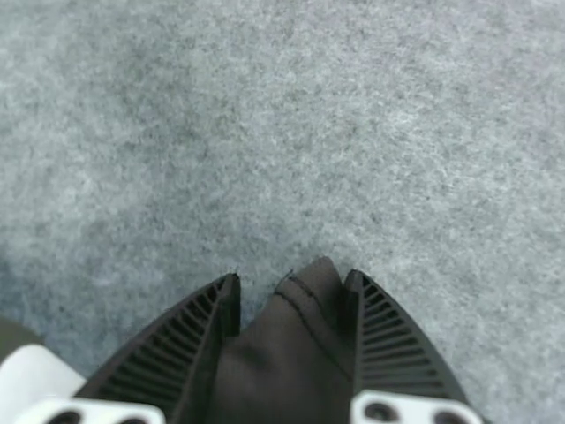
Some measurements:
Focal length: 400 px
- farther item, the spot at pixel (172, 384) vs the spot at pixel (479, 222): the spot at pixel (479, 222)
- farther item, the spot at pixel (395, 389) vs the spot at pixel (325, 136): the spot at pixel (325, 136)
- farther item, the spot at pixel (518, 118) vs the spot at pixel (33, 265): the spot at pixel (518, 118)
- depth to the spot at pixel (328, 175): 14.9cm
